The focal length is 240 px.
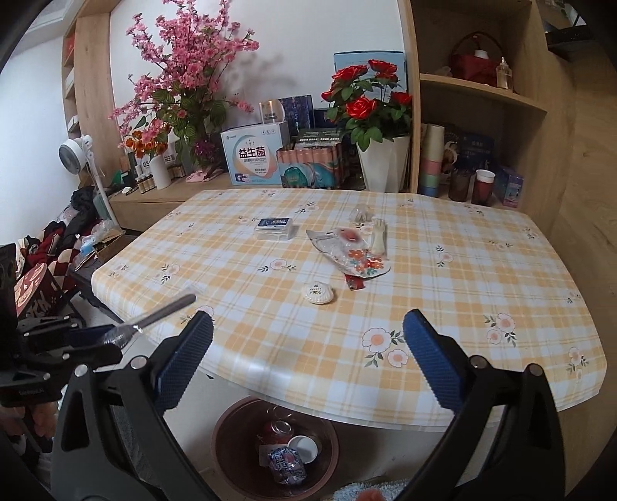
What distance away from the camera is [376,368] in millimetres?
252

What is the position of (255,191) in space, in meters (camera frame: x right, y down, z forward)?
(-0.182, -0.185, 0.769)

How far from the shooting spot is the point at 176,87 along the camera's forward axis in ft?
2.675

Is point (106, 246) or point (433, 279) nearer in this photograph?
point (433, 279)

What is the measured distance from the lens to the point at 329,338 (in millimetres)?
298

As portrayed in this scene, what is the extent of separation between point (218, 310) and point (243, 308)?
0.042 metres

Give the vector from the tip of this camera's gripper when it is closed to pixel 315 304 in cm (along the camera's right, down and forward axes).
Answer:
(0.8, 4.9, 22.1)

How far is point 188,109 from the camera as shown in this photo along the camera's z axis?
879 mm

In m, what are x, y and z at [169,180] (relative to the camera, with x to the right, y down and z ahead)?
(-0.823, -0.389, 1.188)

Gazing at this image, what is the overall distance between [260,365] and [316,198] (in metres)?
0.496

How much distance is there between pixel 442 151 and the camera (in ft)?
1.889

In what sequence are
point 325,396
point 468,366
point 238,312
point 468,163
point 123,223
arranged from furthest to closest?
point 123,223
point 468,163
point 238,312
point 325,396
point 468,366

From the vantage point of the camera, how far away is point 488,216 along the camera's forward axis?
512mm

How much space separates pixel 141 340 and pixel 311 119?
122.7 centimetres

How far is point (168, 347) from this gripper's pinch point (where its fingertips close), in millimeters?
78

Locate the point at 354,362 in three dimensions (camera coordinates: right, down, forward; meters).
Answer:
(0.055, 0.142, 0.264)

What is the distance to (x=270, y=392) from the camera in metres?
0.251

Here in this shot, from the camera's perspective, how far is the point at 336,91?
551 mm

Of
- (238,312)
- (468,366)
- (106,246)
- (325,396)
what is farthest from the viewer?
(106,246)

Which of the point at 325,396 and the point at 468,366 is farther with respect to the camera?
the point at 325,396

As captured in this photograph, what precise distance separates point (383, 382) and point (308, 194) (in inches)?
22.18

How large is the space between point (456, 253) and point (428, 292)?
134 mm

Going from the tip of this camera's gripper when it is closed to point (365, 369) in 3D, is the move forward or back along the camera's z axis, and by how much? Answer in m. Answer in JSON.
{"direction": "forward", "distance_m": 0.124}

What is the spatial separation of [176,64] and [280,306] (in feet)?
3.667

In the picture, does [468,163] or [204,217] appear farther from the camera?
[468,163]

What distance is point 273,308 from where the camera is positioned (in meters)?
0.349

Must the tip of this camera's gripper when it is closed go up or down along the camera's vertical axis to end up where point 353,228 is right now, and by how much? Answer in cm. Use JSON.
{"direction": "up", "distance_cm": 7.7}
